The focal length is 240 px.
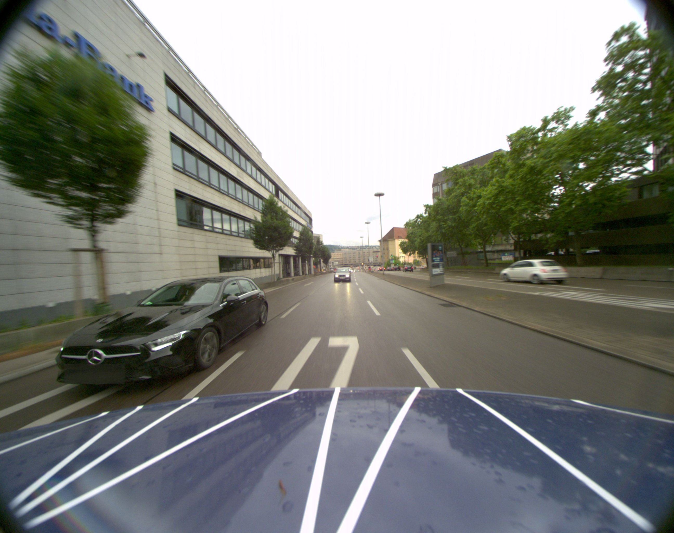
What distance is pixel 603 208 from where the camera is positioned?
22237mm

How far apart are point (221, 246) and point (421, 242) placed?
4375cm

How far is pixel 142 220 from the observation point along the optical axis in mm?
12840

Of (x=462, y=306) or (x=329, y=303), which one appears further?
(x=329, y=303)

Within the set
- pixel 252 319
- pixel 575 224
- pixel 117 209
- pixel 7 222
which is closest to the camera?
pixel 252 319

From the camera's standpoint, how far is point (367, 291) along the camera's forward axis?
15.1 metres

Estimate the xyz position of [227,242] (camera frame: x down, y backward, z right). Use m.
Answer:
(-2.41, -21.41, -10.06)

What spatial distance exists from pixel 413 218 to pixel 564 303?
64.3 m

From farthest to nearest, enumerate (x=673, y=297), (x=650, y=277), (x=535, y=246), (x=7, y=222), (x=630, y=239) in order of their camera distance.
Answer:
(x=535, y=246) → (x=630, y=239) → (x=650, y=277) → (x=673, y=297) → (x=7, y=222)

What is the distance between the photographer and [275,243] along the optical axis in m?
20.8

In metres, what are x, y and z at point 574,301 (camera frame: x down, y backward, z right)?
(1.15, -8.47, 8.46)

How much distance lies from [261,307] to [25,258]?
9.18 m

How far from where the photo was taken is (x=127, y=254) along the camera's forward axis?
11.9m

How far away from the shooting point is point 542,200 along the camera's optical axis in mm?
24508

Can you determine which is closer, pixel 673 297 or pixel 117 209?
pixel 117 209

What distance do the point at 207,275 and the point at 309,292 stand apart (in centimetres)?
880

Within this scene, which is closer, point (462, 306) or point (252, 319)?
point (252, 319)

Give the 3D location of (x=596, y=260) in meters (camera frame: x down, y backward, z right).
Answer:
(-0.94, -26.52, 28.91)

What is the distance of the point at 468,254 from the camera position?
183 ft

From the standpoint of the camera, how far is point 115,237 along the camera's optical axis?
11337 millimetres

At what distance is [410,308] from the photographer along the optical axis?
350 inches

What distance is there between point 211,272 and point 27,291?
1058cm

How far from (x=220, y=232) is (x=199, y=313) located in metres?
19.4
